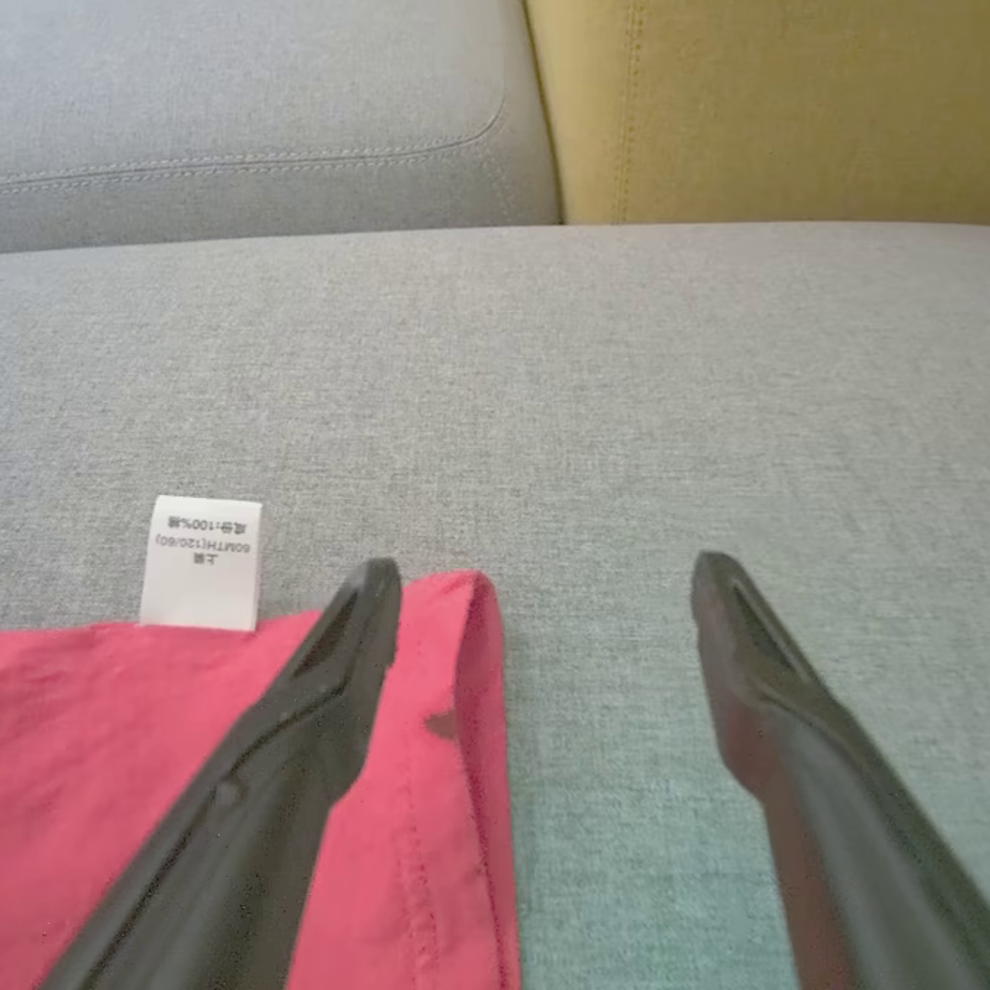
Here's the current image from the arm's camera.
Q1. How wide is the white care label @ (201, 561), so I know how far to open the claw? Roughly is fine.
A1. roughly 3 centimeters

